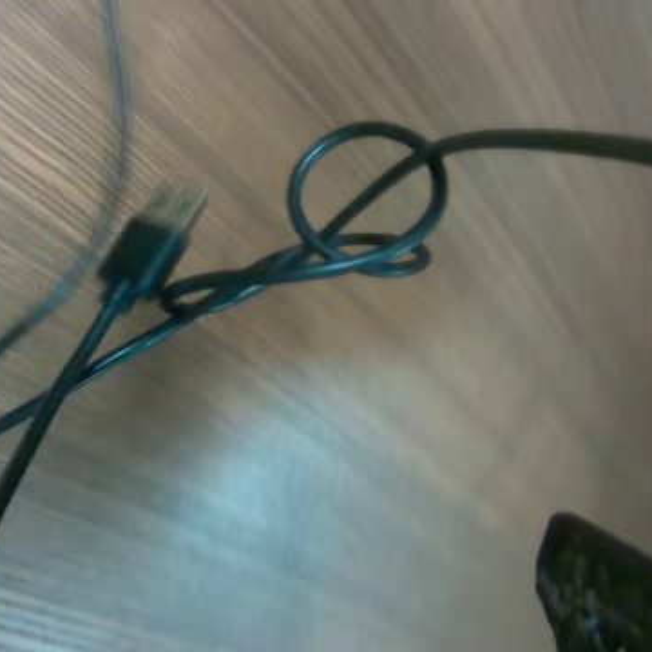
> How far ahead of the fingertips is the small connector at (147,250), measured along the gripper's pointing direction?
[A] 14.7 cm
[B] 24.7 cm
A
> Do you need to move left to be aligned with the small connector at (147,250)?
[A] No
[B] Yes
B
